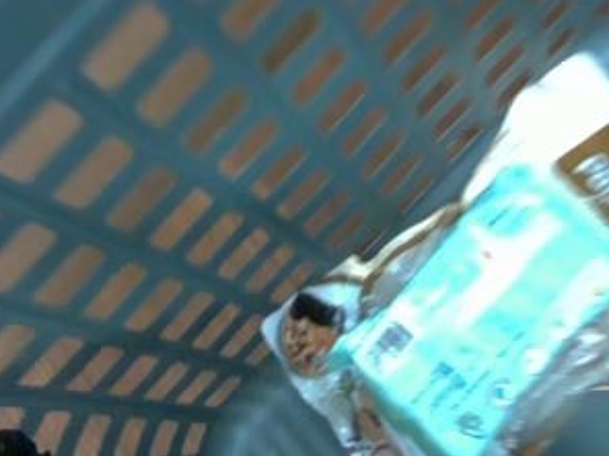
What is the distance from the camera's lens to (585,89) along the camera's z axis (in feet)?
1.073

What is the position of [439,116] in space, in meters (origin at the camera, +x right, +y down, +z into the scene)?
(0.062, -0.051, 0.303)

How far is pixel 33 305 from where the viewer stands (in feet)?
0.762

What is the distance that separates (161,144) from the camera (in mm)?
220

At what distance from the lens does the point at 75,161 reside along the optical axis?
0.670ft

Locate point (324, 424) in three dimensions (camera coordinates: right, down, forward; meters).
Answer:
(0.011, 0.101, 0.345)

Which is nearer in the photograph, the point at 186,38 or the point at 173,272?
the point at 186,38

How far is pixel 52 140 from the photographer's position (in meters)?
0.195

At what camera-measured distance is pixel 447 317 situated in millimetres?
275

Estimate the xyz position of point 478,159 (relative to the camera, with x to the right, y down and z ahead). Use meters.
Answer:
(0.090, -0.036, 0.340)

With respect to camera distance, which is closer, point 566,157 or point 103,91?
point 103,91

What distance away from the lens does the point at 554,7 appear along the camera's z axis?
0.301m

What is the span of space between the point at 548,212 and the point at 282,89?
128 millimetres

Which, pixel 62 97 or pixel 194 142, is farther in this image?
pixel 194 142

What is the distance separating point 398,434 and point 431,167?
0.129 meters

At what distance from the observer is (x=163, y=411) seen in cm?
32.2

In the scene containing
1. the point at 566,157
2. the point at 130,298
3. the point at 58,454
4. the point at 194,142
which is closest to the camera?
the point at 194,142

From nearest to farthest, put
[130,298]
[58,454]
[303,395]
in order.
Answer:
[130,298] → [58,454] → [303,395]

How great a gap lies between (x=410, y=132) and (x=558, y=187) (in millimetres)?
73

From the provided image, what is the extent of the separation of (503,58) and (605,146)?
0.065 m

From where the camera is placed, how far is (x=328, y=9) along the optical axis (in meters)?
0.223

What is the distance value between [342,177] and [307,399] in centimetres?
11.5

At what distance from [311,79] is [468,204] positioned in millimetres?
110
